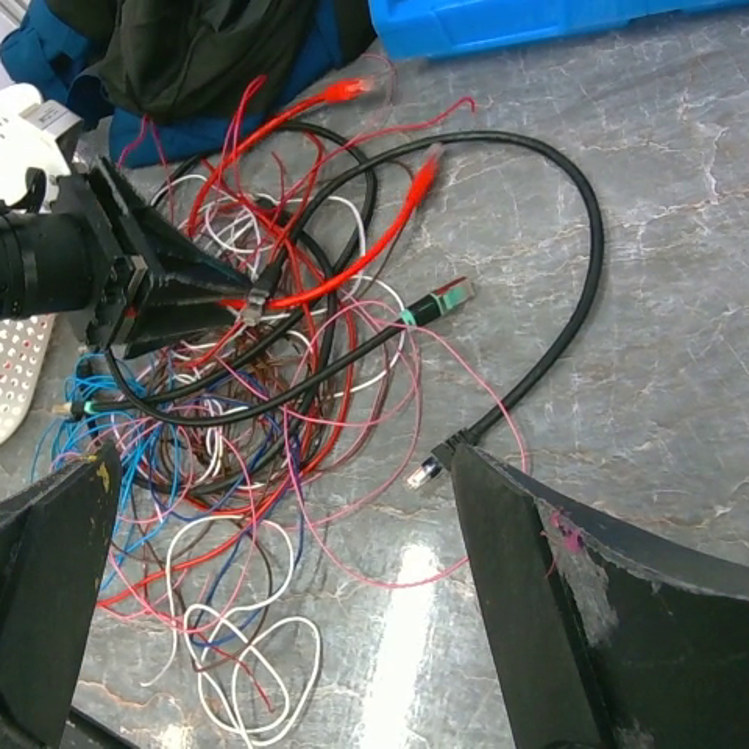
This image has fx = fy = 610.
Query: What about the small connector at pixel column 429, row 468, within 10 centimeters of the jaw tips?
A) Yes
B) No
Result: B
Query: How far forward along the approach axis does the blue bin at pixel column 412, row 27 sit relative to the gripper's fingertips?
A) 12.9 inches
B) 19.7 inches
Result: A
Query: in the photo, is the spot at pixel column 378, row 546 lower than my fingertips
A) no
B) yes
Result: B
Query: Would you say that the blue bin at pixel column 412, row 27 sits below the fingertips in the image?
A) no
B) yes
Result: A
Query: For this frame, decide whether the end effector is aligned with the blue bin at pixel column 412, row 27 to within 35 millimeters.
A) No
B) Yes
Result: A
